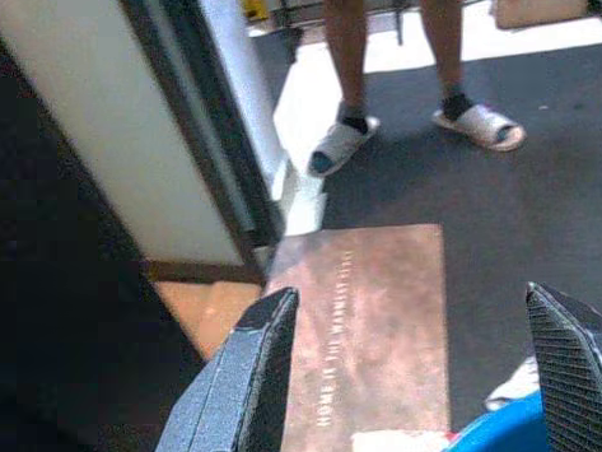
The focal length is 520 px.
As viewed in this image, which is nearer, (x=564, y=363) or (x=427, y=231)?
(x=564, y=363)

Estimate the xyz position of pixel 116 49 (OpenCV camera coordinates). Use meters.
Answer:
(-0.285, -0.275, 0.845)

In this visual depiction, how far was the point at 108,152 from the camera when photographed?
0.989 metres

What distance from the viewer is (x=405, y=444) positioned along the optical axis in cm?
80.3

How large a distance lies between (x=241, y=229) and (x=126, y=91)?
32.2 centimetres

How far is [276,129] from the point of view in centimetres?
125.0

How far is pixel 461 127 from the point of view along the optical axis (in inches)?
51.24

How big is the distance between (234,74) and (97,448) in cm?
90.9

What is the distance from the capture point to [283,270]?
1.126m

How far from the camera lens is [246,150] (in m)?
1.053

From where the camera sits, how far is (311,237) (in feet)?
3.863

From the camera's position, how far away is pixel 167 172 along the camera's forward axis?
987 millimetres

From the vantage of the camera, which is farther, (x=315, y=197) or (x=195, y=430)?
(x=315, y=197)

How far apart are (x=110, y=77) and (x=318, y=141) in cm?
59.9

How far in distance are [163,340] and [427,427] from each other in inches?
25.54

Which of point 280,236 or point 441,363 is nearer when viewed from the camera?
point 441,363

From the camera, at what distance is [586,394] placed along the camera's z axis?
78mm

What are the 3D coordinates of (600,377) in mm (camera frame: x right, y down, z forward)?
(45, 23, 75)

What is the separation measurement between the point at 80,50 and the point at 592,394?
3.047ft

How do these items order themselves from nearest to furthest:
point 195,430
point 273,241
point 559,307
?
1. point 195,430
2. point 559,307
3. point 273,241

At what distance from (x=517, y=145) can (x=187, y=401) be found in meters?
1.299

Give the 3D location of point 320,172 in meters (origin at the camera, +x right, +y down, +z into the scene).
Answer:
(0.050, -0.134, 1.328)

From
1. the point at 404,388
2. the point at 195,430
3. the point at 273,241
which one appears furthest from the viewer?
the point at 273,241
